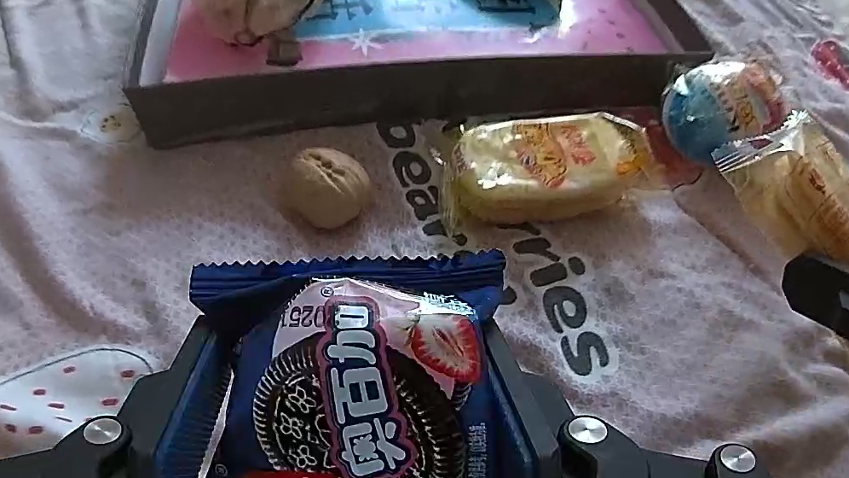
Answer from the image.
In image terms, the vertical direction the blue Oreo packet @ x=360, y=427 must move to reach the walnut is up.
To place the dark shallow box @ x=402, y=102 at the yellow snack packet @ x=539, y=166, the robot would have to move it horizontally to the right in the image.
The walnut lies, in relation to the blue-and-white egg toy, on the left side of it in the image.
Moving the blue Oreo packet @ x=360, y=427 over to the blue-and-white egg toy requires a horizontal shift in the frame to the right.
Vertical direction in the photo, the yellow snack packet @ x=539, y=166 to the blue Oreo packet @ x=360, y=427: down.
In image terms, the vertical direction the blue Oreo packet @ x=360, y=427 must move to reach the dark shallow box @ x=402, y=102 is up.
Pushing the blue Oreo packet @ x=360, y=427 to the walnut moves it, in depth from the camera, farther
